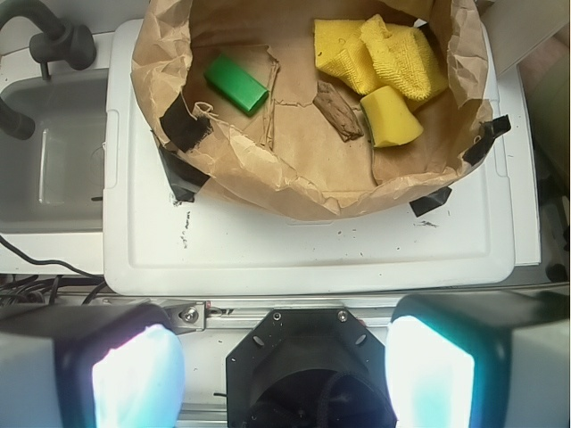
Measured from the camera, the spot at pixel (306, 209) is 165 millimetres away.
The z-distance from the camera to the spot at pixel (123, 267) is 284 millimetres.
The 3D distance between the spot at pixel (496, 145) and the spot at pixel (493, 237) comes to 93 millimetres.
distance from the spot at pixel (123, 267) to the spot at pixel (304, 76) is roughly 261 millimetres
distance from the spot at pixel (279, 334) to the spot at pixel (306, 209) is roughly 144 millimetres
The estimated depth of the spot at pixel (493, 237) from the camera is 274 millimetres.
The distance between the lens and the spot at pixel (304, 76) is 291 millimetres.
